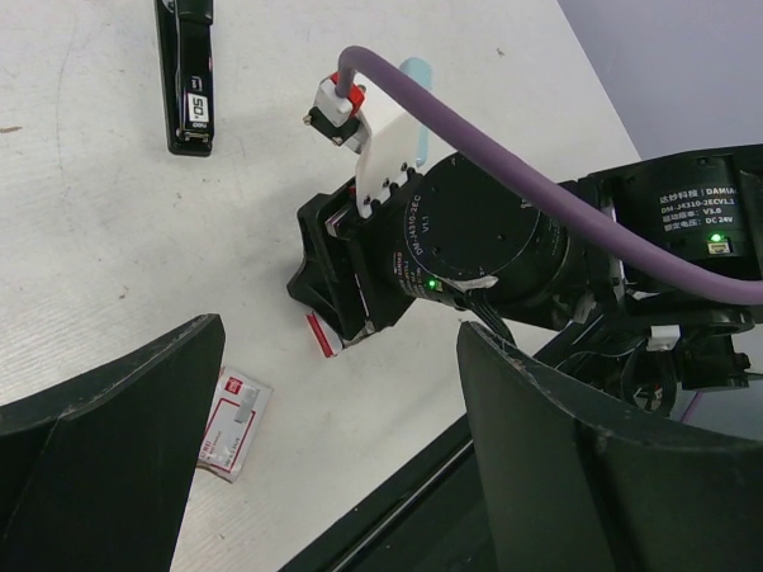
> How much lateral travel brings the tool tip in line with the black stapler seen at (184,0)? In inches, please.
left: 4.7in
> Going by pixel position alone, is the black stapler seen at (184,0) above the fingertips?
yes
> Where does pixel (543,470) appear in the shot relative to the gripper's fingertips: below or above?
below
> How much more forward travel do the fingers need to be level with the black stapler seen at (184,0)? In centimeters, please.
28.7cm
